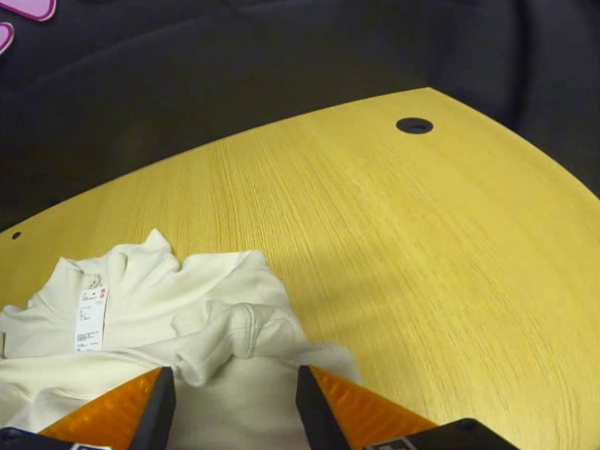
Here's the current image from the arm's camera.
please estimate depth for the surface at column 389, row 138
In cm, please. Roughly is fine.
41 cm
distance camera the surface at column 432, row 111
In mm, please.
452 mm
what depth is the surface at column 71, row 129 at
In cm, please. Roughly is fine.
37 cm
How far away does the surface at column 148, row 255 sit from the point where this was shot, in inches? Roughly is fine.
12 in
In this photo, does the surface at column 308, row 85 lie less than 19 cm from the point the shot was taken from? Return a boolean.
False
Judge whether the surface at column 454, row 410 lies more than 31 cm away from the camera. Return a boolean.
False
